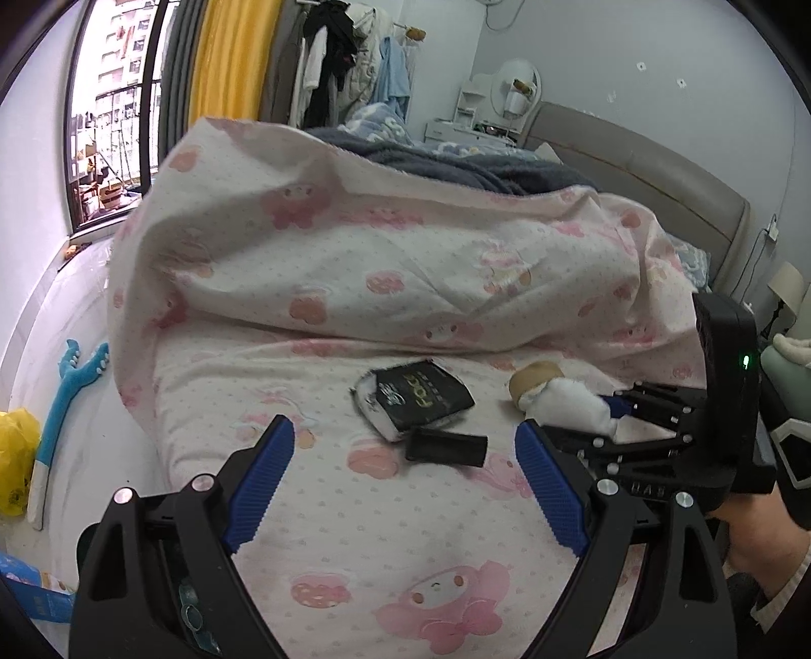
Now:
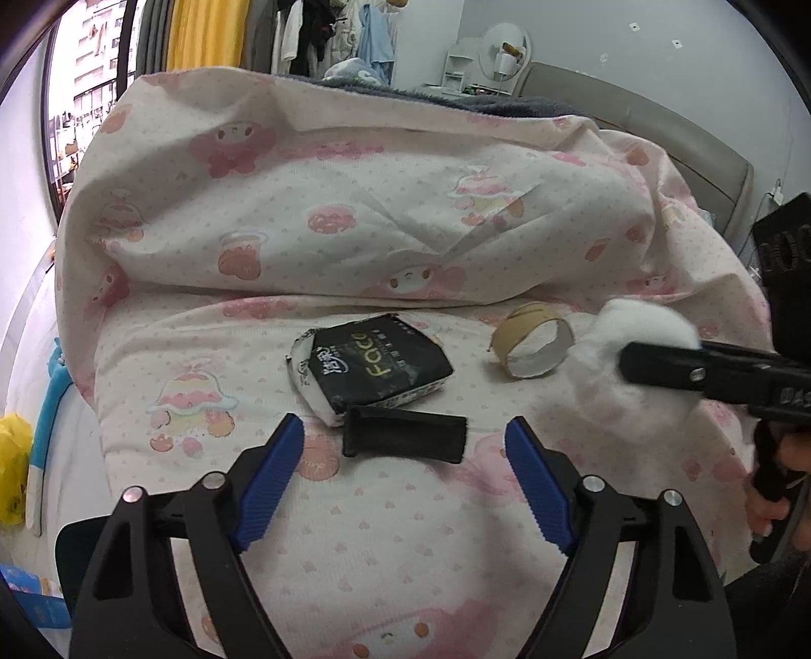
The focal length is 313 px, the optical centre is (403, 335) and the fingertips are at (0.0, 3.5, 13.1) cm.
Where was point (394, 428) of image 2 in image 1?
[438, 443]
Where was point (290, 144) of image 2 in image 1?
[343, 204]
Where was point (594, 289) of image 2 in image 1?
[584, 338]
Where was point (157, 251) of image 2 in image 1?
[231, 291]
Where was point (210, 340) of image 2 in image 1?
[284, 372]
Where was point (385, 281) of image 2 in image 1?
[423, 333]
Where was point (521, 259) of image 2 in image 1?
[526, 317]
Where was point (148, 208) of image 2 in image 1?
[218, 249]
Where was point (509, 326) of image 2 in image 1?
[522, 376]
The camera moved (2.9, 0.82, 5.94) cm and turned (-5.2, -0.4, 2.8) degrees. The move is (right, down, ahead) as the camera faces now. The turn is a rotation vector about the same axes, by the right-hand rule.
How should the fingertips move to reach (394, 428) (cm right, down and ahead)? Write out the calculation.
Match in image 1: (438, 443)
Lens distortion: small
Without the rotation = (438, 443) rotated by (5.2, 0.4, -2.8) degrees = (444, 410)
Shift in x = 444 - 394 = 50 px
Pixels from centre = 444 - 403 = 41 px
Depth = (focal length * move right - pixels from centre * move ahead) / shift = (313 * 2.9 - 41 * 5.94) / 50 = (907.7 - 243.54) / 50 = 664.16 / 50 = 13.3 cm
Right of the camera = (x - centre x) * depth / focal length = (394 - 403) * 13.3 / 313 = -0.4 cm
Down from the camera = (y - centre y) * depth / focal length = (428 - 335) * 13.3 / 313 = 4.0 cm
Offset = (right, down, depth) - fingertips = (-0.4, 4.0, 13.3) - (0.0, 3.5, 13.1) = (-0.4, 0.5, 0.2) cm
Would closing now pinch that exact spot? yes
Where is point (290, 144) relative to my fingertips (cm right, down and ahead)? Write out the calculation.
Match in image 1: (343, 204)
Lens distortion: too large to triangulate
Depth by eye ~ 20.7 cm
Right of the camera ~ -9.1 cm
Down from the camera ~ -15.6 cm
Offset = (right, down, depth) - fingertips = (-9.1, -15.6, 20.7) - (0.0, 3.5, 13.1) = (-9.1, -19.1, 7.6) cm
Would closing now pinch that exact spot? no
